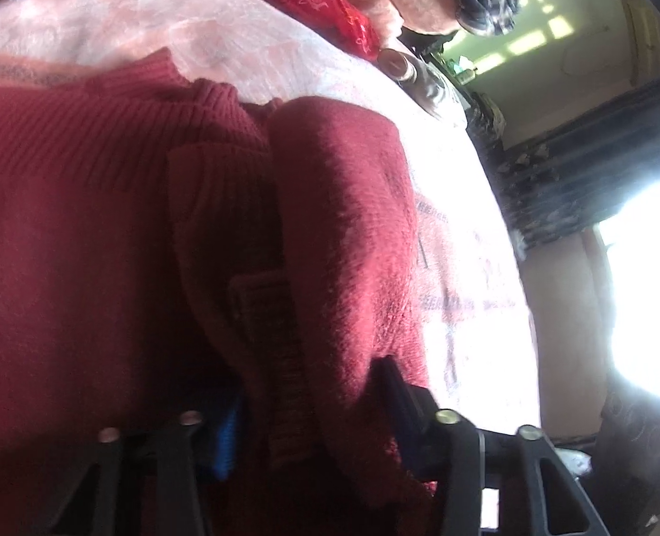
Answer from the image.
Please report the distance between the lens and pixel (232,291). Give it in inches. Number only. 4.1
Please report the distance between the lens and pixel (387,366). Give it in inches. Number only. 4.2
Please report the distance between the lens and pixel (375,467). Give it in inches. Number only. 3.4
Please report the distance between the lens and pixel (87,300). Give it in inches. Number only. 3.1
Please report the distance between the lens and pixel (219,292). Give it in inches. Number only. 4.2
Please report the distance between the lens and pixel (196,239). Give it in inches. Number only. 4.1
